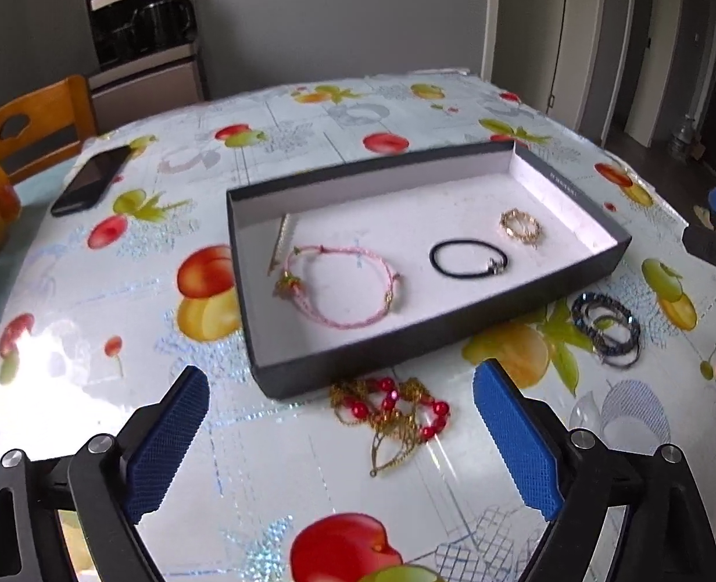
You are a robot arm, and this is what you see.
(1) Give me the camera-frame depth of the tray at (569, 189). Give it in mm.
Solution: The camera depth at the tray at (569, 189) is 277 mm.
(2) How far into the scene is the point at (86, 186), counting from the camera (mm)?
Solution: The estimated depth of the point at (86, 186) from the camera is 355 mm.
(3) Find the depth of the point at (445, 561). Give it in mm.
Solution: The distance from the camera to the point at (445, 561) comes out to 135 mm.
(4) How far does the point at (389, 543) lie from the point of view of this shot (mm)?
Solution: Measured from the camera, the point at (389, 543) is 143 mm away.
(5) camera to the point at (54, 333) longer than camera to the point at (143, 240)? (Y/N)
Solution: N
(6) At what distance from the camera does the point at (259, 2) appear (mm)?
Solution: The camera sees the point at (259, 2) at a depth of 967 mm.
